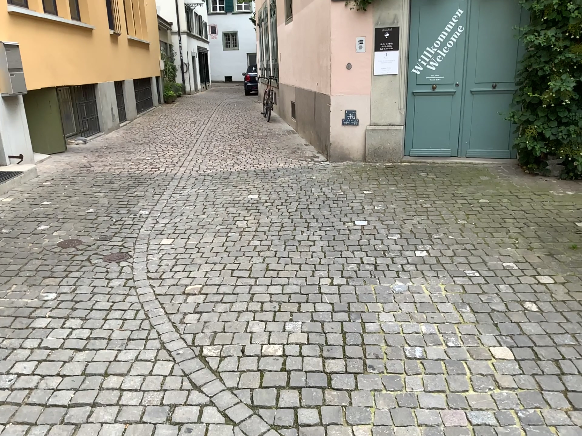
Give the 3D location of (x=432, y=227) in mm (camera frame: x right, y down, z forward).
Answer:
(1251, 76, 4148)

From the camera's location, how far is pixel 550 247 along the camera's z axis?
3.65m

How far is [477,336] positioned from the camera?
2.61m

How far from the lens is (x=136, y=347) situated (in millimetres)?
2580

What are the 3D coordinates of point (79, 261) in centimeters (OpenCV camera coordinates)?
(-156, 33, 366)

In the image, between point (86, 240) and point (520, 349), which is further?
point (86, 240)

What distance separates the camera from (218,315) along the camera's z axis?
114 inches

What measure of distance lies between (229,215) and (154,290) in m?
1.55

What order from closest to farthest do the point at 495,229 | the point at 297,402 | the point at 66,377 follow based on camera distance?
1. the point at 297,402
2. the point at 66,377
3. the point at 495,229

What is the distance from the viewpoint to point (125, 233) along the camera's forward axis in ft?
13.9

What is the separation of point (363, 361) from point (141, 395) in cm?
109

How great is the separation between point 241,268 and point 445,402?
176 cm

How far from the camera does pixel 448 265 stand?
3.44m

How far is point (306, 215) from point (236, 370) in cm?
234

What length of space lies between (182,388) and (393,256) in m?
1.93

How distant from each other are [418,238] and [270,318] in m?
1.65

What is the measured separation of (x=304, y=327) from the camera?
275cm

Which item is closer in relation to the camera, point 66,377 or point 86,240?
point 66,377

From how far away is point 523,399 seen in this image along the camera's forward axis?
2152 mm

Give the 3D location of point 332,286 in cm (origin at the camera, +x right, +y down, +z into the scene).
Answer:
(30, 45, 321)

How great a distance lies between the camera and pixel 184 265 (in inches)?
141

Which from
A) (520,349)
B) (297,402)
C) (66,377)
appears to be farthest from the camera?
(520,349)
